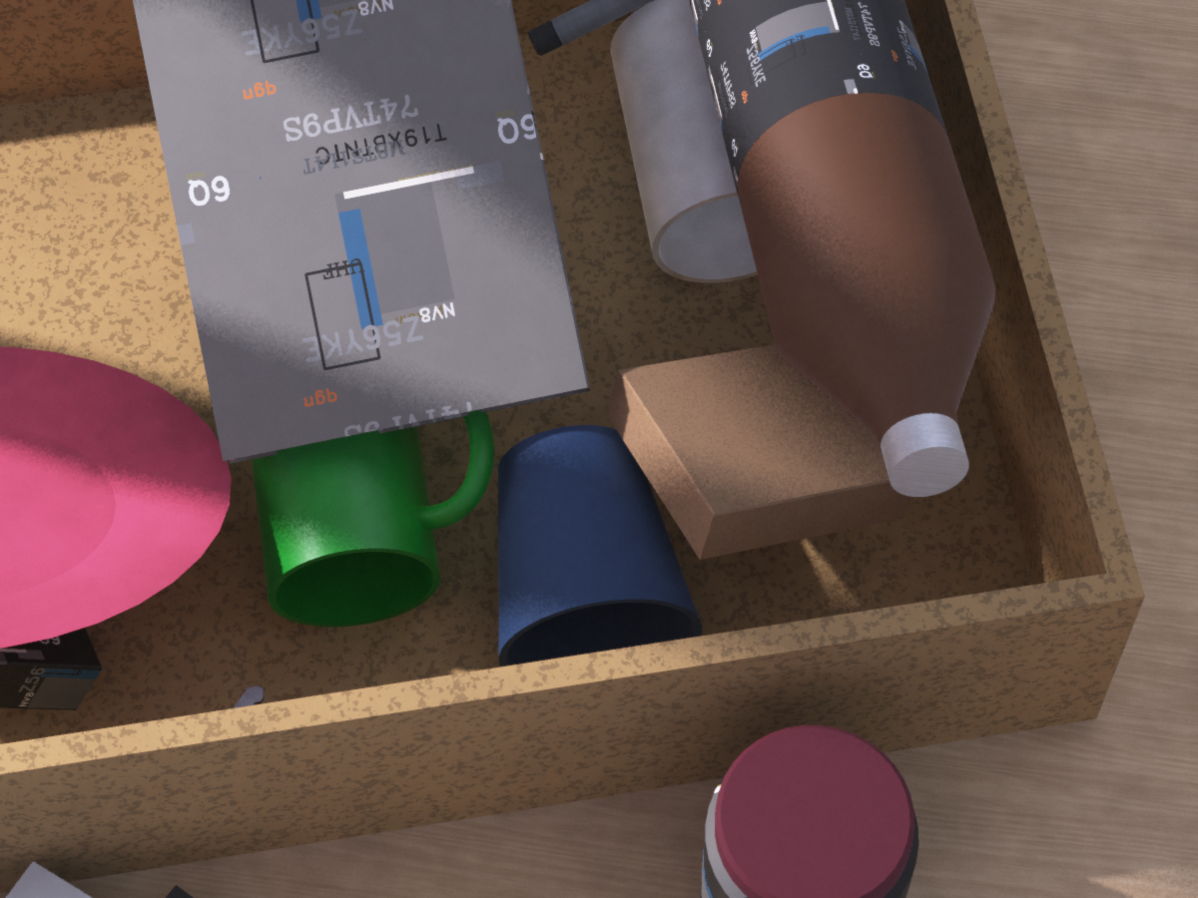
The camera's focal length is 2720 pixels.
How far from the camera would you say the jar located at (810, 821) is?
A. 2.189 m
B. 1.007 m
C. 0.463 m
=> B. 1.007 m
Need depth of the cup located at (583, 551) from the camera.
A. 0.231 m
B. 0.500 m
C. 1.083 m
=> C. 1.083 m
What distance separates the spot at (1069, 483) from the camera?
A. 1.073 m
B. 0.692 m
=> A. 1.073 m
